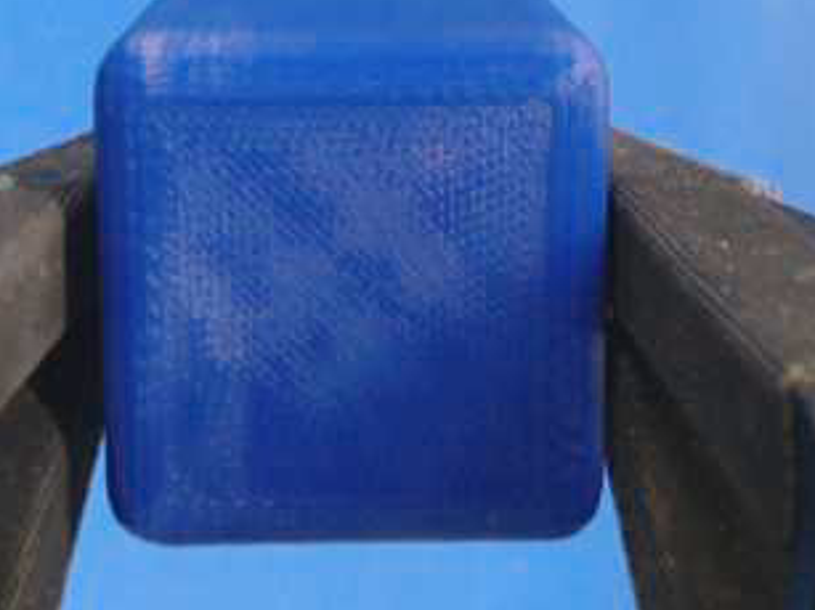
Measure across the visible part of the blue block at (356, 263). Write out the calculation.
Actual size ~ 3.7 cm
Endpoints: (101, 267), (605, 260)
Apparent size = sqrt((605 - 101)**2 + (267 - 260)**2) = 504 px
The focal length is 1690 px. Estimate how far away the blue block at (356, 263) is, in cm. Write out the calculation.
Distance from the camera = focal length * actual size / apparent size = 1690 * 3.7 / 504 = 12.4 cm
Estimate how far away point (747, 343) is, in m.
0.101
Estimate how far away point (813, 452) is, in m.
0.090
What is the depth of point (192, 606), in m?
0.304
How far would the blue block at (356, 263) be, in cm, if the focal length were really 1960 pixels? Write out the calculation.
Distance from the camera = focal length * actual size / apparent size = 1960 * 3.7 / 504 = 14.4 cm
